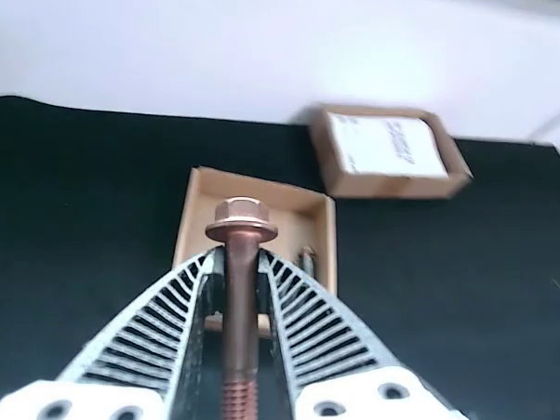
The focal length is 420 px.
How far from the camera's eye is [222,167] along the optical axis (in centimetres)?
53.9

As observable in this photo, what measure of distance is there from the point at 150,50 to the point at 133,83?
0.052 m

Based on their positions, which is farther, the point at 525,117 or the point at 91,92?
the point at 525,117

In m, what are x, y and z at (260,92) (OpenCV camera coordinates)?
(-0.026, -0.158, 0.564)

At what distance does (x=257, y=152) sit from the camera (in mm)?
577

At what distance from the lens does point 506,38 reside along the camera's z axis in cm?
56.3

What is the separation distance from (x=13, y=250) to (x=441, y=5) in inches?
20.97

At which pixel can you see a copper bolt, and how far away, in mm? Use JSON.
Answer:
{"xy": [235, 312], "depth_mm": 126}

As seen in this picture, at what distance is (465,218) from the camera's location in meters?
0.629

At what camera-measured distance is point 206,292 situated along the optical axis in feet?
0.397

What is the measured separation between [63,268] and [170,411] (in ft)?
1.227

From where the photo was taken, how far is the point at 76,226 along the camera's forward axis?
1.398 ft

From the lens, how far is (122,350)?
0.287 feet

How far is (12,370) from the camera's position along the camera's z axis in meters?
0.343

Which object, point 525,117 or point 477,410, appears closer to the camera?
point 477,410

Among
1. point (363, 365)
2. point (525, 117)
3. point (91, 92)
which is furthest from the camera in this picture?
point (525, 117)

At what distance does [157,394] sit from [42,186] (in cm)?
43.3

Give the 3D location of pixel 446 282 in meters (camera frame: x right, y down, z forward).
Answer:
(0.212, 0.092, 0.546)
